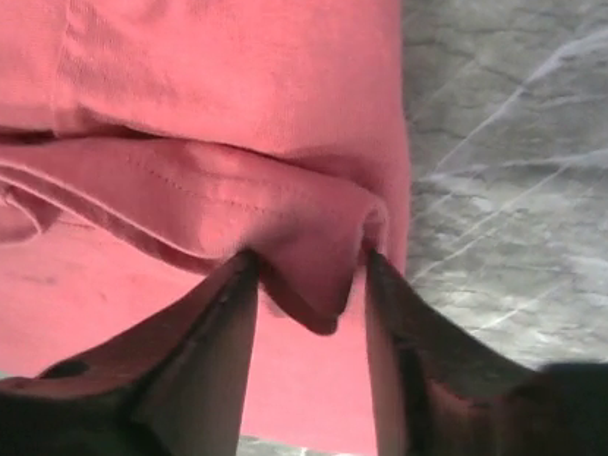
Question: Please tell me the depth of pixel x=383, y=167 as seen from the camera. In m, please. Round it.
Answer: 0.14 meters

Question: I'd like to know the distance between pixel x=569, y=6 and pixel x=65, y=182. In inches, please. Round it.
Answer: 5 inches

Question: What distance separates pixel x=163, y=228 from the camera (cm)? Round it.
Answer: 14 centimeters

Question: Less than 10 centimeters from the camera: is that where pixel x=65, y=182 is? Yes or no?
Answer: no

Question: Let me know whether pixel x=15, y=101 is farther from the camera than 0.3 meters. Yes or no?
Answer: no

